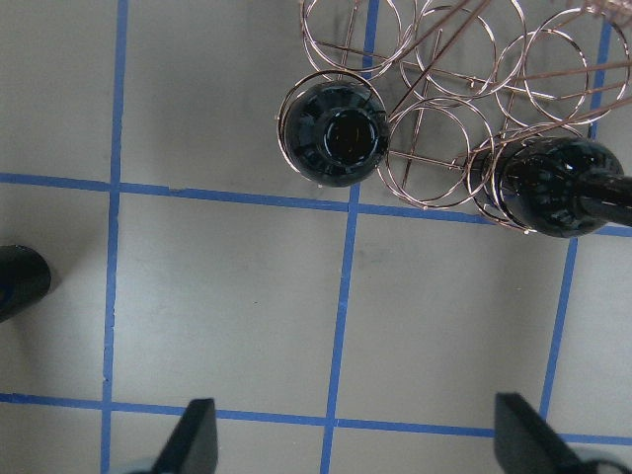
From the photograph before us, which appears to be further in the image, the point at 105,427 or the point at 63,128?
the point at 105,427

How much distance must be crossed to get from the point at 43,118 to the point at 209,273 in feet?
0.734

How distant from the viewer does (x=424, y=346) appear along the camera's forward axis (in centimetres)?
49.2

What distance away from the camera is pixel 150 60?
44.5 cm

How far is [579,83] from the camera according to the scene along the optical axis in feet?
1.502

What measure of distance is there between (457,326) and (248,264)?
0.764ft

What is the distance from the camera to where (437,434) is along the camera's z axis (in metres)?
0.506

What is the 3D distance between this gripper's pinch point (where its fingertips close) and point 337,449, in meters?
0.391

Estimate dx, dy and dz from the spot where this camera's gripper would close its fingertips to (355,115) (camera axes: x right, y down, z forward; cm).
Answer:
(0.4, -11.4, 4.8)

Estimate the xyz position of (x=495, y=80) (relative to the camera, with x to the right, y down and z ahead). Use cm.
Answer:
(17.2, -15.3, 45.3)

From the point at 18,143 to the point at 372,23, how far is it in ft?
1.217

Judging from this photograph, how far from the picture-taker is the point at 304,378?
494mm

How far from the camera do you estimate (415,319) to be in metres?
0.487

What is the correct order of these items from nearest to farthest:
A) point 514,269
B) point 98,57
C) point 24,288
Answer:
point 24,288 → point 98,57 → point 514,269

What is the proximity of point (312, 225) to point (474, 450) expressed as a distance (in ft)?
1.025

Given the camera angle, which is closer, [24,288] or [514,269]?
[24,288]

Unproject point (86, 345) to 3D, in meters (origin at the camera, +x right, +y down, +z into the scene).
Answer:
(-0.250, 0.118, 0.483)

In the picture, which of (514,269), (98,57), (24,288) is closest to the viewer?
(24,288)

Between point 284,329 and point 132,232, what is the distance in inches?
7.34

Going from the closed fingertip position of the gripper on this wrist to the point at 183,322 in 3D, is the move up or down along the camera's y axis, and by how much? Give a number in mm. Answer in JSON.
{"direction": "down", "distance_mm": 33}

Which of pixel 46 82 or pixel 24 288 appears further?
pixel 46 82

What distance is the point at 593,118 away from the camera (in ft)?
1.513

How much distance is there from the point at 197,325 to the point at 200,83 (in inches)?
9.76

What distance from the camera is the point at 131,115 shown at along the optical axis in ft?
1.482

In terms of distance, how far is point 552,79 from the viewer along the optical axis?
45.7 cm

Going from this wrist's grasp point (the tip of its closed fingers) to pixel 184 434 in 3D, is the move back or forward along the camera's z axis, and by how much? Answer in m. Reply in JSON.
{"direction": "back", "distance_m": 0.039}

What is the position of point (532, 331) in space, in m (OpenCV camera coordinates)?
(0.228, 0.105, 0.492)
